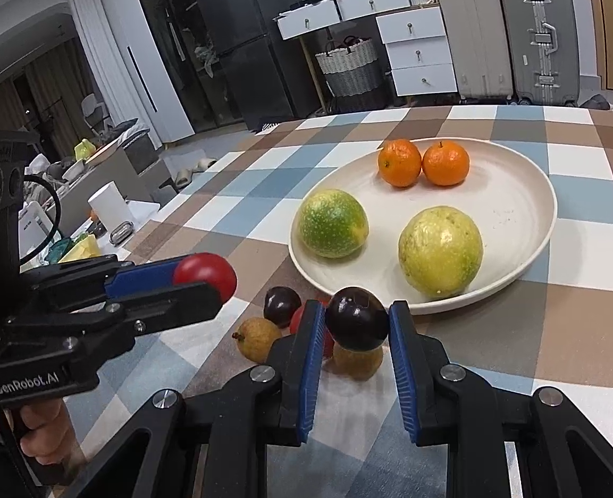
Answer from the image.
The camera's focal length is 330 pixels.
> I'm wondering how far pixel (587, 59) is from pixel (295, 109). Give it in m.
2.16
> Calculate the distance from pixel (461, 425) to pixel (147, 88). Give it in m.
4.10
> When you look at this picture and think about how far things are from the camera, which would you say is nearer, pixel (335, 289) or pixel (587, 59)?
pixel (335, 289)
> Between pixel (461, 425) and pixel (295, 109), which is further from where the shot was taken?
pixel (295, 109)
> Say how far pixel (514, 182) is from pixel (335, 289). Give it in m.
0.19
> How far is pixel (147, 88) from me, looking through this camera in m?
3.15
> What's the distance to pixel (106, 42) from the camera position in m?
2.77
